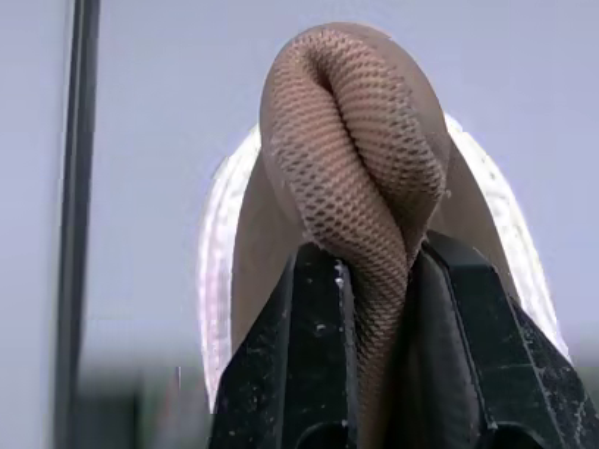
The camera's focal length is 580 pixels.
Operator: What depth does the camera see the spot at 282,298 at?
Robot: 74 millimetres
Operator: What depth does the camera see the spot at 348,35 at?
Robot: 79 millimetres
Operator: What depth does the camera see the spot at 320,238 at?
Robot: 78 millimetres
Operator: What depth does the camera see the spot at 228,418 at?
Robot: 63 millimetres
